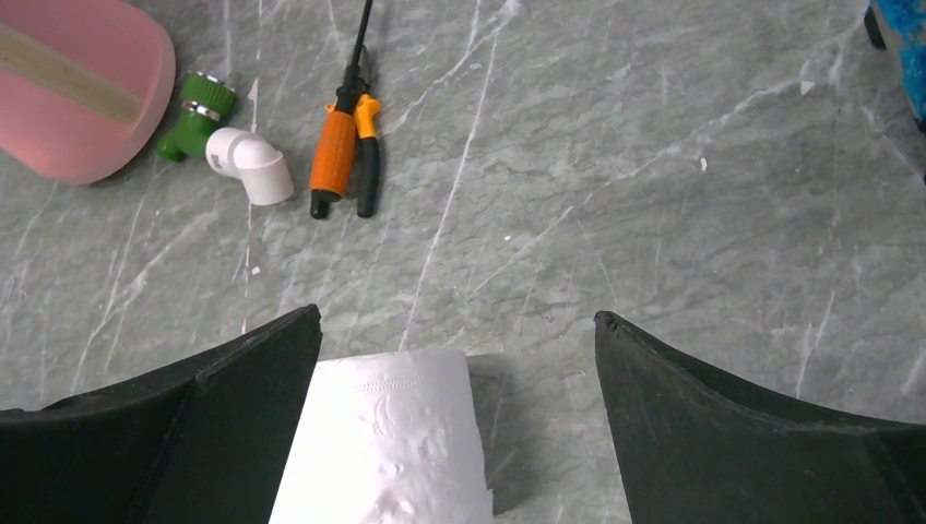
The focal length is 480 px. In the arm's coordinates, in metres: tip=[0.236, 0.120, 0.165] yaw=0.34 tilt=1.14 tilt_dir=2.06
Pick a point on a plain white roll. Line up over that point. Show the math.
Plain white roll: pixel (383, 464)
Where the gripper would land: (545, 348)
Gap right in the image ~ -0.053 m
Gap up in the image ~ -0.054 m
Image right, in the arm's axes = (cos(yaw), sin(yaw)) = (cos(0.34), sin(0.34)) = (0.943, 0.333)
Image up, in the arm's axes = (-sin(yaw), cos(yaw)) = (-0.333, 0.943)
Move = gap right * image right + gap up * image up = -0.053 * (0.943, 0.333) + (-0.054) * (-0.333, 0.943) = (-0.032, -0.069) m
New position = tip + move = (0.236, 0.120) + (-0.032, -0.069) = (0.204, 0.051) m
Length of the move = sqrt((-0.032)**2 + (-0.069)**2) = 0.076 m
Lined up before moving (within 0.02 m)? 0.076 >= 0.02, so no
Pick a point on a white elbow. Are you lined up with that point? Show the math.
White elbow: pixel (242, 157)
Where the gripper would land: (545, 348)
Gap right in the image ~ -0.205 m
Gap up in the image ~ 0.137 m
Image right, in the arm's axes = (cos(yaw), sin(yaw)) = (cos(0.34), sin(0.34)) = (0.943, 0.333)
Image up, in the arm's axes = (-sin(yaw), cos(yaw)) = (-0.333, 0.943)
Move = gap right * image right + gap up * image up = -0.205 * (0.943, 0.333) + 0.137 * (-0.333, 0.943) = (-0.239, 0.061) m
New position = tip + move = (0.236, 0.120) + (-0.239, 0.061) = (-0.003, 0.181) m
Length of the move = sqrt((-0.239)**2 + 0.061**2) = 0.247 m
Lined up (within 0.02 m)? 0.247 >= 0.02, so no
